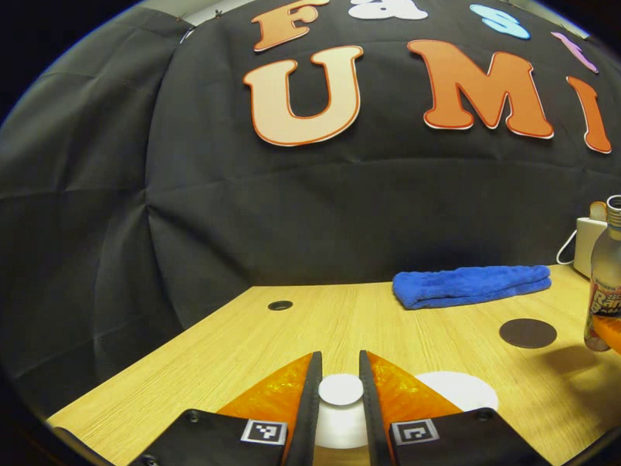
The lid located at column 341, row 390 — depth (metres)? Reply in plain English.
Somewhere near 0.095 m.
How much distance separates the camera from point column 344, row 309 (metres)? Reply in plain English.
Depth: 0.469 m.
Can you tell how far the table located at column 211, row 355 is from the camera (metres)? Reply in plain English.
The depth is 0.311 m.
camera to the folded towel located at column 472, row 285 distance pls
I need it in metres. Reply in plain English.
Looks like 0.408 m.
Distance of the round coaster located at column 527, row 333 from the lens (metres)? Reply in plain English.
Roughly 0.224 m from the viewpoint.
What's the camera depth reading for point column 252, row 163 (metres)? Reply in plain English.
Close to 0.573 m.
